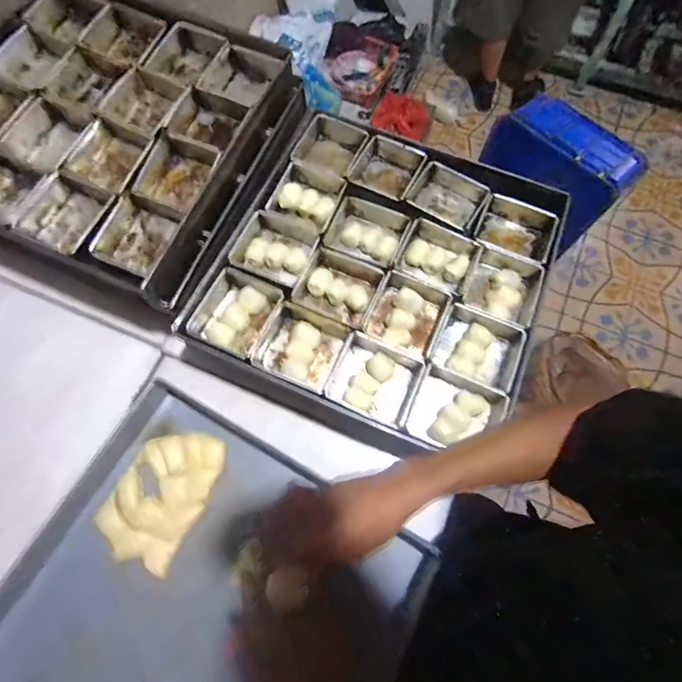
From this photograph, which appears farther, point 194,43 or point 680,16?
point 680,16

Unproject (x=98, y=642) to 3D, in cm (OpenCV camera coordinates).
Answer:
(-34.6, 43.1, 54.0)

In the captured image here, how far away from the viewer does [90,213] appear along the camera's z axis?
0.576 metres

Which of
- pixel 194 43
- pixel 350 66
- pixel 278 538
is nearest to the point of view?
pixel 278 538

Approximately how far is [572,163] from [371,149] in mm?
746

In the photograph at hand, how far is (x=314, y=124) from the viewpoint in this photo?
2.177 feet

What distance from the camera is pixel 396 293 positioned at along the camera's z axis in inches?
22.21

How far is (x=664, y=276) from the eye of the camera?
1.569m

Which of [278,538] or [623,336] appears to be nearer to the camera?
[278,538]

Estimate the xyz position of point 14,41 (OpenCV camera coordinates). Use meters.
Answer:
(-0.526, -0.483, 0.609)

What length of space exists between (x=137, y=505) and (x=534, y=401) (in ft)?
3.056

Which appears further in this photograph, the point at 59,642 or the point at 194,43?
the point at 194,43

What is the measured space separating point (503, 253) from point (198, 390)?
52.0 centimetres

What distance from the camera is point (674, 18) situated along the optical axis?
177.1cm

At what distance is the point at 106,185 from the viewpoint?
0.592m

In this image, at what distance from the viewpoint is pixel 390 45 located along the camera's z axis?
1853mm

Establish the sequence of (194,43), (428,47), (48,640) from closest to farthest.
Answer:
(48,640)
(194,43)
(428,47)

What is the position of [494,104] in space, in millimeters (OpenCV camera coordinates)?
(788, -1218, 1944)

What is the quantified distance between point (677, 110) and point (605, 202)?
4.250 feet

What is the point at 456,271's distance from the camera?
0.575 meters

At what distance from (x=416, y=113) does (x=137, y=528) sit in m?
1.713

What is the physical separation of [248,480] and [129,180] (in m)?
0.470

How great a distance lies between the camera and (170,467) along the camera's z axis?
0.536 m
